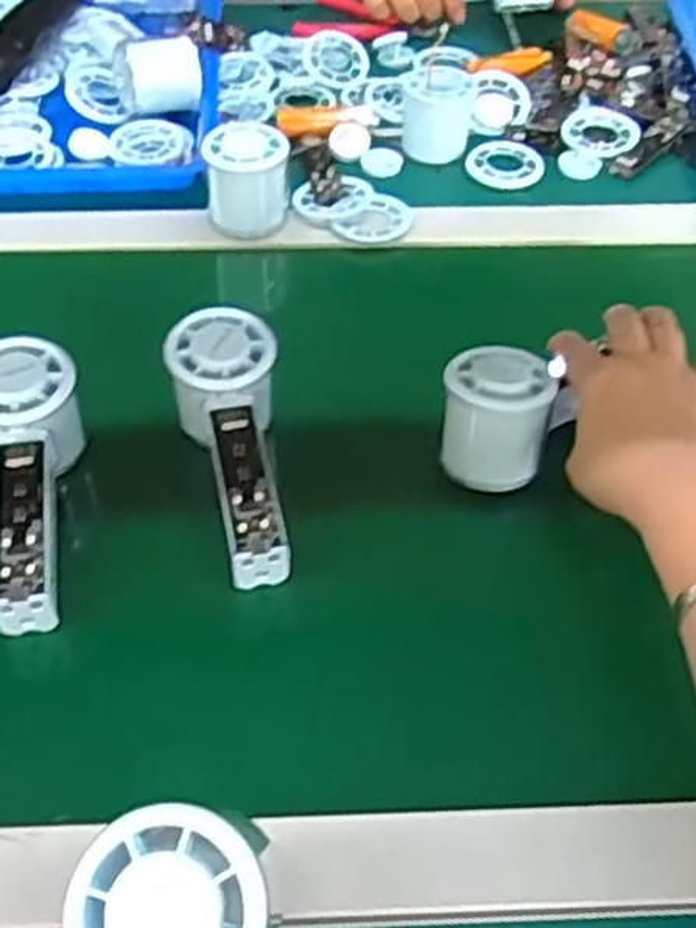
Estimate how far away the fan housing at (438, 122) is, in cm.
73.5
